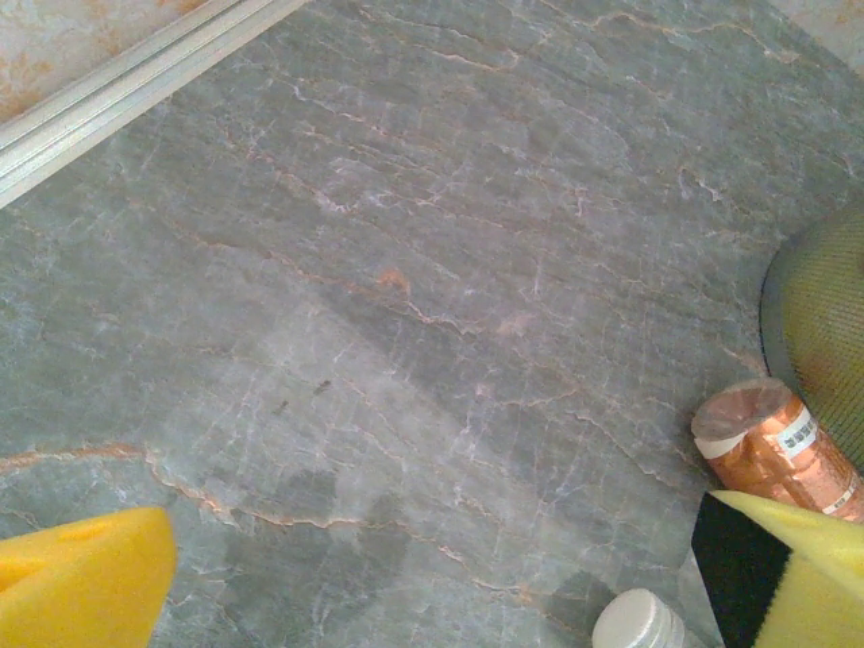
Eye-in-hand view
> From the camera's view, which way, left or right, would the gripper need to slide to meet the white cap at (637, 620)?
Right.
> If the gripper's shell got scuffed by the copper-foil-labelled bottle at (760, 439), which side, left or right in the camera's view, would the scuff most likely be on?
Right.
